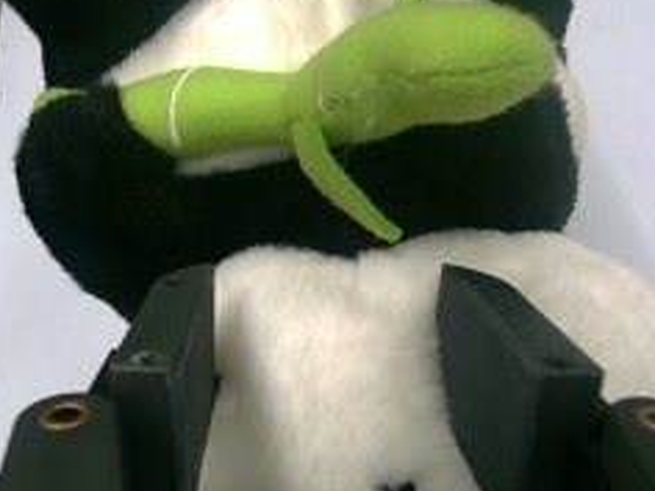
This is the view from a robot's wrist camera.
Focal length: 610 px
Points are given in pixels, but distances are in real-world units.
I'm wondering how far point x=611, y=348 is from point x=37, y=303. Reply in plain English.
Somewhere around 19.9 centimeters.

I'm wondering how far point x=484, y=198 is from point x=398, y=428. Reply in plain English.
Somewhere around 5.5 centimeters.

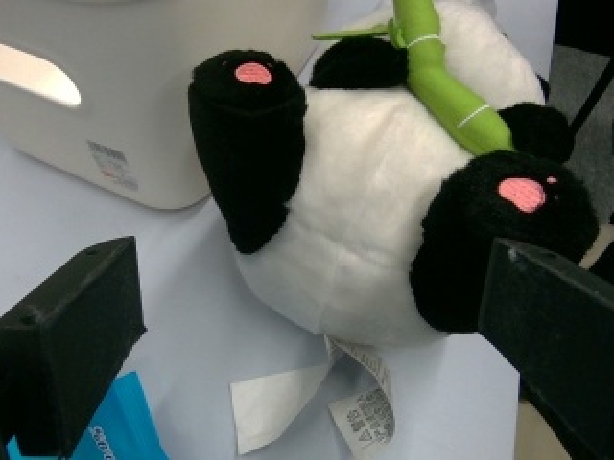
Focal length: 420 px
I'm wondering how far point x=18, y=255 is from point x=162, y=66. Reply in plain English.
Somewhere around 16.3 centimeters.

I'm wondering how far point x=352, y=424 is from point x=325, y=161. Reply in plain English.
Somewhere around 13.4 centimeters.

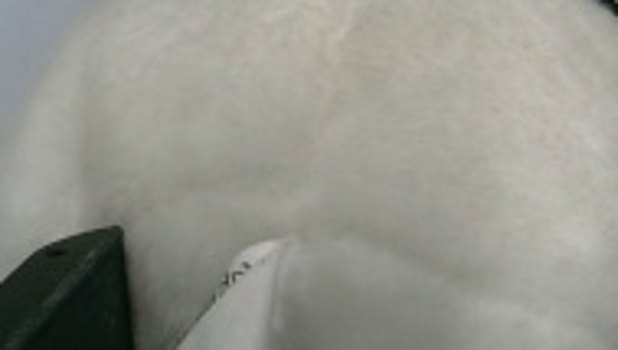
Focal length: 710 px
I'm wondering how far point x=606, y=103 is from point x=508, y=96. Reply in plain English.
Somewhere around 1.6 centimeters.

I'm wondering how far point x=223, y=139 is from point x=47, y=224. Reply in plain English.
Somewhere around 3.0 centimeters.

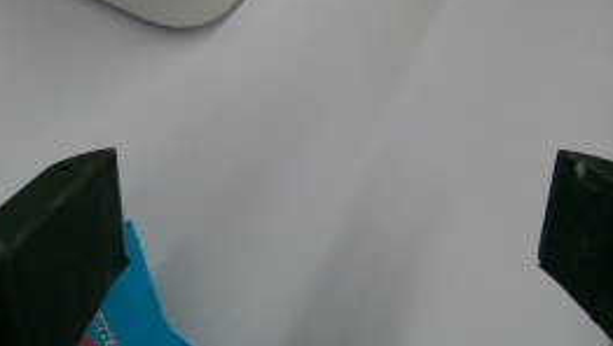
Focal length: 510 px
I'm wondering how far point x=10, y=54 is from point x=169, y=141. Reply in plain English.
Somewhere around 9.3 centimeters.

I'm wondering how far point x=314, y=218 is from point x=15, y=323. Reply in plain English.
Somewhere around 15.9 centimeters.

